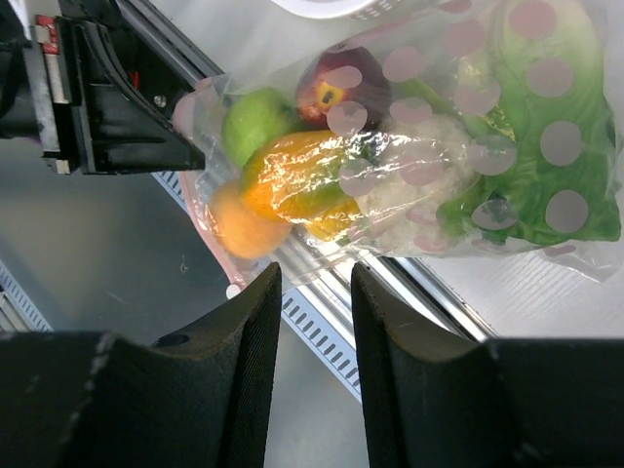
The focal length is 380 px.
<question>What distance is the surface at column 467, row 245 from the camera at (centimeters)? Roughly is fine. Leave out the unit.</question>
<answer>24</answer>
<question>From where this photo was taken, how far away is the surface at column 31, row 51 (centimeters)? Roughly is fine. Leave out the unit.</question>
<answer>24</answer>
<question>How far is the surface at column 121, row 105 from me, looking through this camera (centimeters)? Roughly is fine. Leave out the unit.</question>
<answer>27</answer>
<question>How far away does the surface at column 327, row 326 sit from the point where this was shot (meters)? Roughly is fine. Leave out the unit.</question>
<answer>0.42</answer>
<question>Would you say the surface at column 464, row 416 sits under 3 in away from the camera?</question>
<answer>yes</answer>
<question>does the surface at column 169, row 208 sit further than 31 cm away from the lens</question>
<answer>yes</answer>
